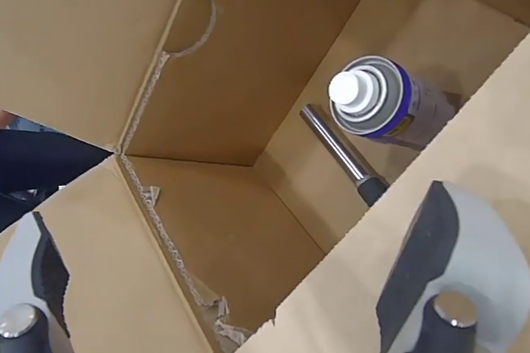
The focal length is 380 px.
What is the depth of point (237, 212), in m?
0.32
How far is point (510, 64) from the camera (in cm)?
10.9
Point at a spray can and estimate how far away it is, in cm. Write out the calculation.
Location: (376, 100)
Edges: (368, 138), (407, 72)
Span in pixels = sqrt((407 - 368)**2 + (138 - 72)**2) = 77 px
Physical span ~ 3.9 cm
Distance = focal length * physical span / span in pixels = 380 * 3.9 / 77 = 19.2 cm
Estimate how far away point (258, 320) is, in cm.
23.4
